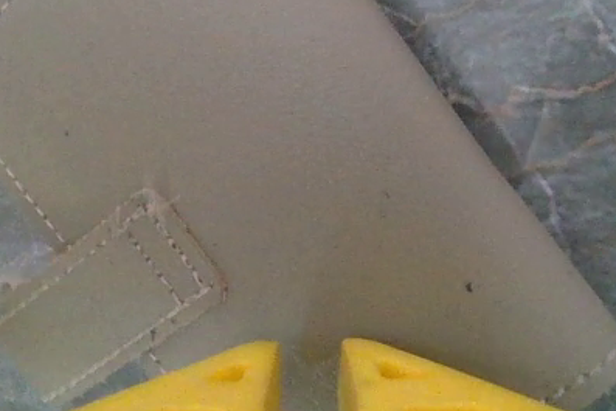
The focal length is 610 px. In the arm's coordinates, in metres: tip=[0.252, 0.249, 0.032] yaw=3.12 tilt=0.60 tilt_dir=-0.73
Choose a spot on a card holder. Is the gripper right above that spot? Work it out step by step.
Card holder: at (256, 84)
Spot straight below the gripper: (317, 364)
Error right in the picture: about -0.007 m
Error up in the picture: about 0.044 m
Picture right, in the arm's axes = (cos(yaw), sin(yaw)) = (cos(3.12), sin(3.12)) = (-1.000, 0.022)
Picture up, in the arm's axes = (-sin(yaw), cos(yaw)) = (-0.022, -1.000)
Move = error right * picture right + error up * picture up = -0.007 * (-1.000, 0.022) + 0.044 * (-0.022, -1.000) = (0.006, -0.044) m
Goal = tip + move = (0.252, 0.249) + (0.006, -0.044) = (0.258, 0.205) m
Length of the move = sqrt(0.006^2 + (-0.044)^2) = 0.044 m
Lined up (within 0.02 m)? 0.044 >= 0.02, so no
